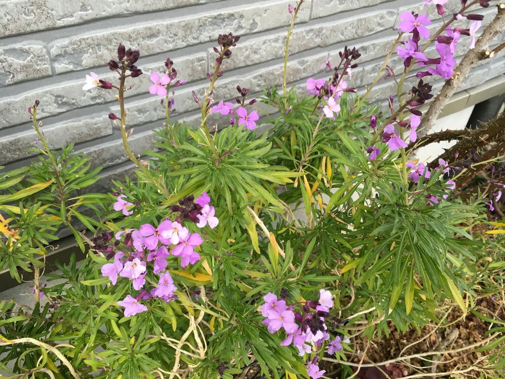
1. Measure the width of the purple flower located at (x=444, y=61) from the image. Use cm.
2 cm
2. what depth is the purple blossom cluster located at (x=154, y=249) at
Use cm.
It's about 32 cm away.
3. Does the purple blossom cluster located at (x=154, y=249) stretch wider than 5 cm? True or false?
True
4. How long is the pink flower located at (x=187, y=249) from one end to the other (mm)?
My estimate is 22 mm.
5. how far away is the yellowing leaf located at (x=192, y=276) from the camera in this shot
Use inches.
Around 15 in.
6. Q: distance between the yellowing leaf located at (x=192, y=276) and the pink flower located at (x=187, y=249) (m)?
My estimate is 0.07 m.
